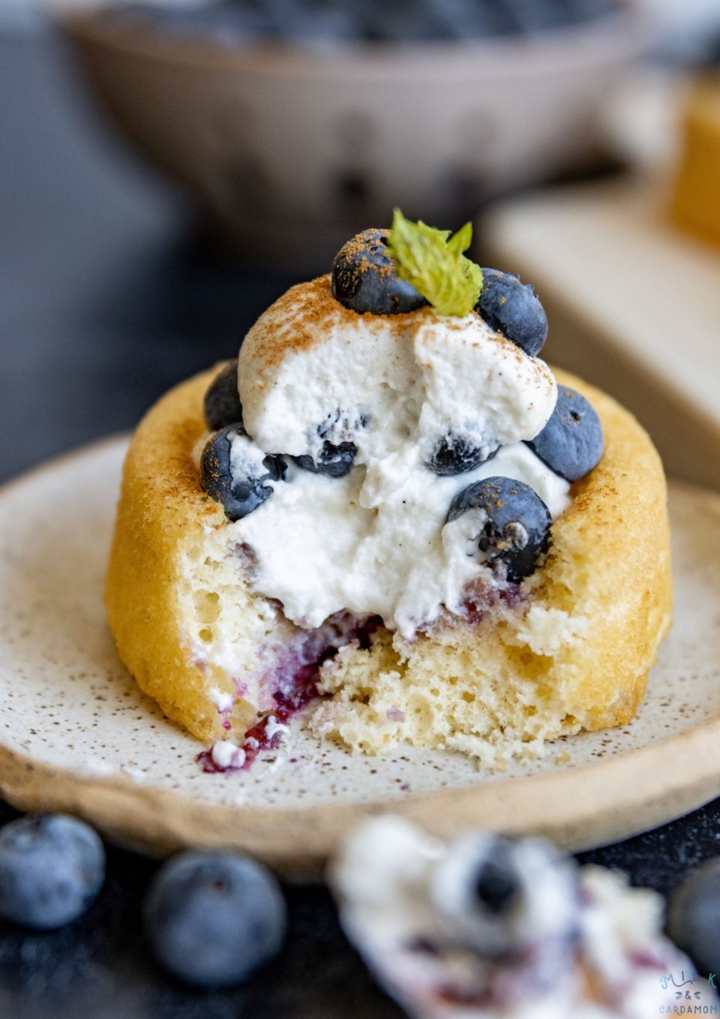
The distance between the lens and the golden cake crust is 265 millimetres.
The distance from the camera to the dollop of whipped cream @ [393, 446] comes out to 263 millimetres.
Seen from the camera, the green mint sprig lies at a depth of 252 millimetres.
From the camera's viewpoint, the closer of the loose blueberry on table @ [214, 917] and the blueberry shortcake is the loose blueberry on table.
From the lens, the spot at [160, 737] is about 263 millimetres away.
Measured from the camera, the spot at [76, 844] is 236 millimetres away.
